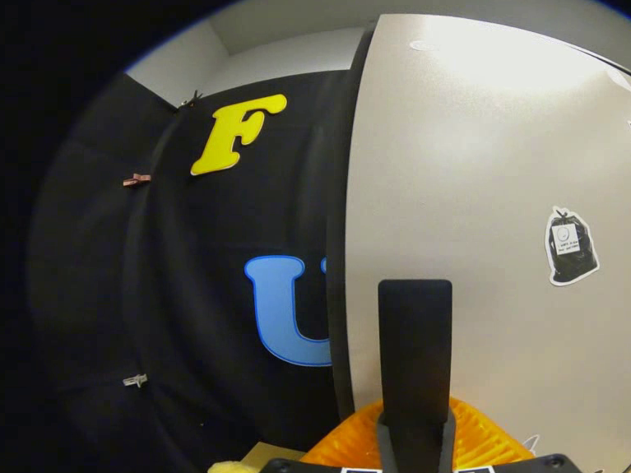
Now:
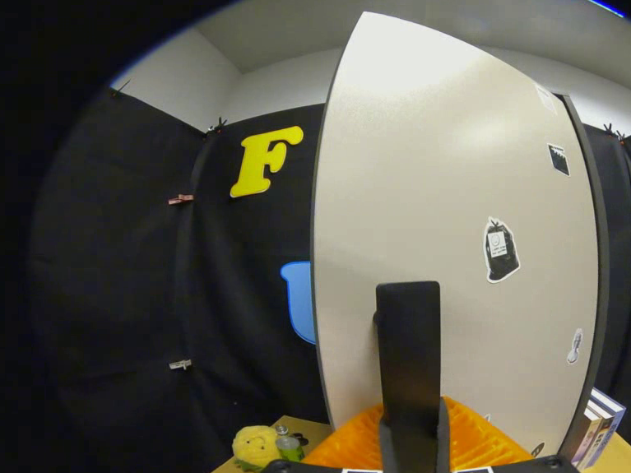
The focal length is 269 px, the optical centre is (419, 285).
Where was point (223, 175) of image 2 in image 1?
[186, 150]
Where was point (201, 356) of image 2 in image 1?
[156, 371]
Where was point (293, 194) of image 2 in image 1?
[268, 171]
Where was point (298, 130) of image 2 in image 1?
[281, 98]
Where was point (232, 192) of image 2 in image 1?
[193, 170]
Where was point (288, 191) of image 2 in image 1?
[262, 167]
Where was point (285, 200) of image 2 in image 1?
[256, 179]
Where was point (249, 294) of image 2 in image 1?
[207, 294]
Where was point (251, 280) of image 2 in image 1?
[209, 278]
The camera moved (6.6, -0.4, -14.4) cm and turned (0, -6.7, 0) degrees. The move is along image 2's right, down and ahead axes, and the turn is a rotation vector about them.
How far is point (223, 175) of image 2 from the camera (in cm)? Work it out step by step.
Match in image 1: (186, 150)
Lens distortion: too large to triangulate
Estimated depth ≈ 68.7 cm
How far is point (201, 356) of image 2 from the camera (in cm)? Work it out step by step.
Match in image 1: (156, 371)
Lens distortion: too large to triangulate
Estimated depth ≈ 66.6 cm
